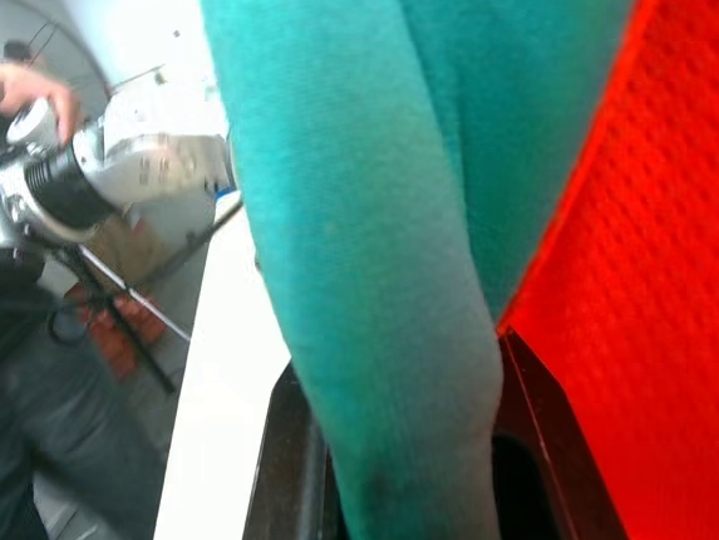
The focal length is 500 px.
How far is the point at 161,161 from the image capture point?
27.0 centimetres

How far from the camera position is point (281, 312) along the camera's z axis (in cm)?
5.8

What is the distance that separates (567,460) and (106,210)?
1.001 ft

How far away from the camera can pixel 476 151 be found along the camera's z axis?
0.063 metres

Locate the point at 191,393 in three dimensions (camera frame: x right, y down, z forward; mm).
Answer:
(-130, 95, 383)

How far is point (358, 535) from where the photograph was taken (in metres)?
0.056

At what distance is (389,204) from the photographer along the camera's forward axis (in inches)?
2.05

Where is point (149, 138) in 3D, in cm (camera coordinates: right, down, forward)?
(-11.3, -7.1, 26.6)

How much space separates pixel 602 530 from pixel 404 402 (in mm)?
26

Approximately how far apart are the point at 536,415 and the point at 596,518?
0.043 ft

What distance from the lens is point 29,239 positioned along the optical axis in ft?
0.996

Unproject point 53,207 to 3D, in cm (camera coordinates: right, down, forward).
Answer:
(-18.2, -3.7, 29.1)

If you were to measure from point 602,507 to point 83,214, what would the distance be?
0.316 m

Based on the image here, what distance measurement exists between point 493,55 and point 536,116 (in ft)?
0.037

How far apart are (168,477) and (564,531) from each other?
0.330 m

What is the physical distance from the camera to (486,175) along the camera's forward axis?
0.065m

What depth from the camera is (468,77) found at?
60 millimetres

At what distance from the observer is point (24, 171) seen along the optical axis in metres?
0.288
